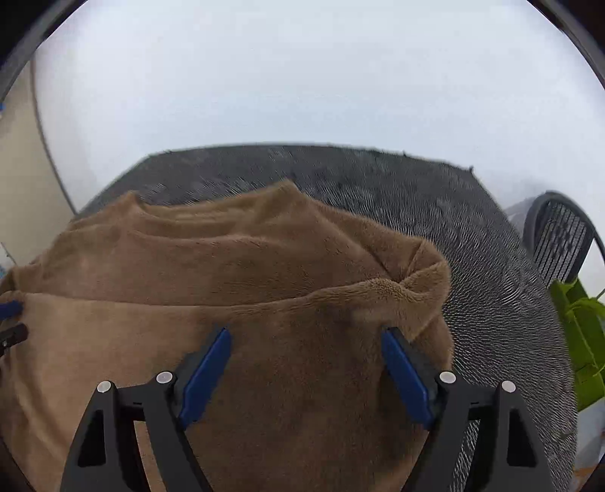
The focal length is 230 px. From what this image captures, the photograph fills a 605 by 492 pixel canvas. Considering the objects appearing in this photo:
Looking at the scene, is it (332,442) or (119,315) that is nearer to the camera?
(332,442)

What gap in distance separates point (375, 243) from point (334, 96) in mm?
368

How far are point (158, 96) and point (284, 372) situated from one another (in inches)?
25.56

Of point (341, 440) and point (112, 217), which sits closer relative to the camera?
point (341, 440)

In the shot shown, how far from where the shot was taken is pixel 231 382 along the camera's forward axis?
114 millimetres

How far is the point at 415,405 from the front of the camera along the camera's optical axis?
0.06m

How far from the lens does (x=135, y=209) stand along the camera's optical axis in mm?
214

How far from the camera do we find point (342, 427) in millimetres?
97

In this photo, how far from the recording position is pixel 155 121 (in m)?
0.43

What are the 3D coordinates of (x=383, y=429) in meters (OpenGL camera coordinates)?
(0.041, -0.085, -0.093)

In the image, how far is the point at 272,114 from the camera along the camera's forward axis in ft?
1.35

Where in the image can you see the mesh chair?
(560,242)

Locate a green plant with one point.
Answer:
[579,341]

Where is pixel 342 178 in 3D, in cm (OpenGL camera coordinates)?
(5.2, 11.8, -30.0)

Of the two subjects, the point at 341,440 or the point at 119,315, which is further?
the point at 119,315

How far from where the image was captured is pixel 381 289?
13.0 cm

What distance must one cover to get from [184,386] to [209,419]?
57 mm

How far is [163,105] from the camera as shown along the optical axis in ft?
1.31

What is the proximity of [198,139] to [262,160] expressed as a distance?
25.5cm
